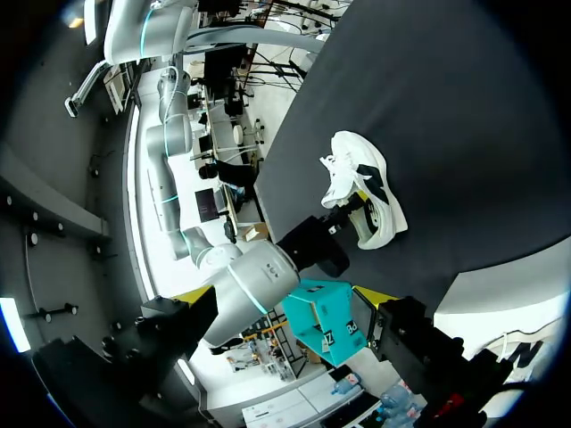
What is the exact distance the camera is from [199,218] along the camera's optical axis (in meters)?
3.241

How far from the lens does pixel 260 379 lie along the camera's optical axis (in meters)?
2.754

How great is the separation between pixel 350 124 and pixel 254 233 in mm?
2633

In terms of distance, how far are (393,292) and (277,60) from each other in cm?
253.6

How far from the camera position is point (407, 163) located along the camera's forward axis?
1.040 ft

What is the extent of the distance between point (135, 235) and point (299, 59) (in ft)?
11.202

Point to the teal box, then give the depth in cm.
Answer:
(326,316), 53.5 cm

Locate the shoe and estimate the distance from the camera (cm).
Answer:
(366, 192), 34.7 cm

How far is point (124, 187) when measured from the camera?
8.171 feet

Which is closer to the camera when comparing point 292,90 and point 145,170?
point 292,90

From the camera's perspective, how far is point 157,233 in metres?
2.906

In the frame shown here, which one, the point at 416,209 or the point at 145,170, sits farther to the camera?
the point at 145,170

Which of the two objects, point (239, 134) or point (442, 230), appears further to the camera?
point (239, 134)

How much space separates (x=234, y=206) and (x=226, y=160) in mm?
1010

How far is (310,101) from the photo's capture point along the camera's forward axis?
1.706 ft

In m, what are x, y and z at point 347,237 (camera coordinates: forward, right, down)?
(0.561, 0.197, 0.059)

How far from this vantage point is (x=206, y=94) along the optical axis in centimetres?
322.4

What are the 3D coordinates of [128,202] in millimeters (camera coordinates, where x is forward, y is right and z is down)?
(2476, -2753, -278)

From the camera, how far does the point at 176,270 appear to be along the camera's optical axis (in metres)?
2.877
